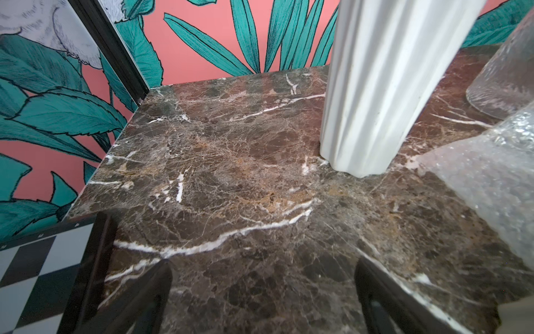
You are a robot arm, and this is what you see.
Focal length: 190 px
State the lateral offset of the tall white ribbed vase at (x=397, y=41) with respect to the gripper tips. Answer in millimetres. 79 millimetres to the right
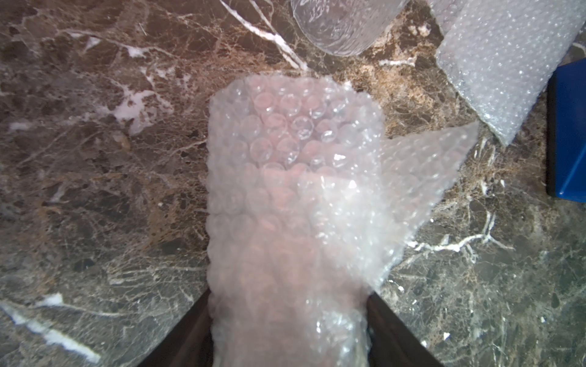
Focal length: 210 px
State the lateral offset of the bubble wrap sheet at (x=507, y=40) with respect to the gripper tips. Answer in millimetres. 237 millimetres to the right
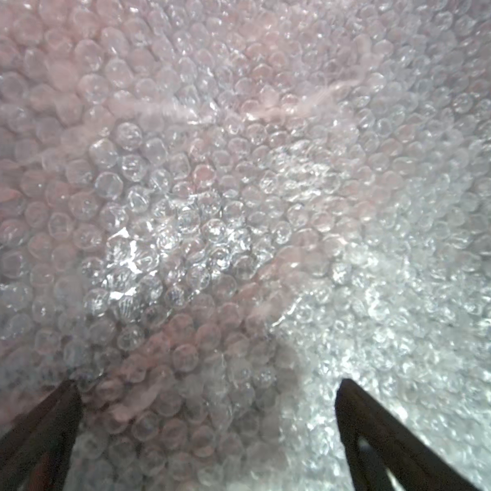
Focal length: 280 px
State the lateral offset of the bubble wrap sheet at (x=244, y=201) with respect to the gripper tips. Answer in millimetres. 16 millimetres to the right
